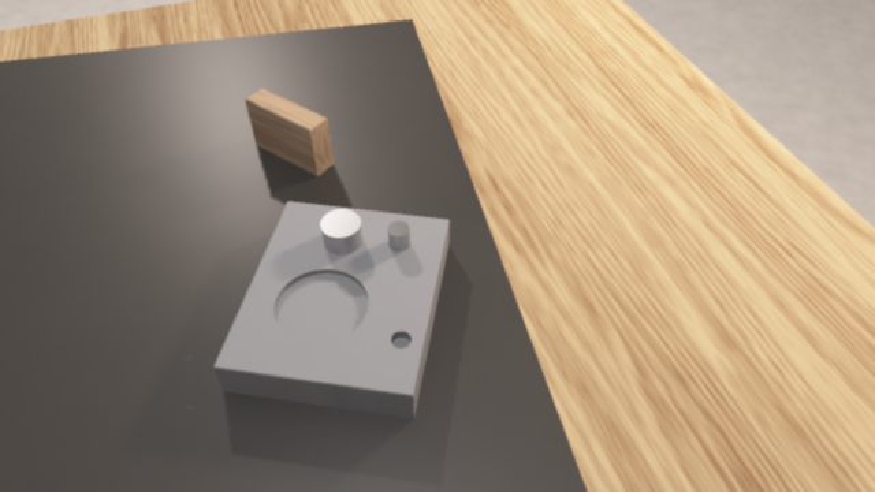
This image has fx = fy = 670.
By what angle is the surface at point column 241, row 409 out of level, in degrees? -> 0
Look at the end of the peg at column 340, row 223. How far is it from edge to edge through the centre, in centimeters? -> 2
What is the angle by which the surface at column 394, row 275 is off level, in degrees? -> 0
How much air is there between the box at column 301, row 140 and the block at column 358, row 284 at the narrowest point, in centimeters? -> 4
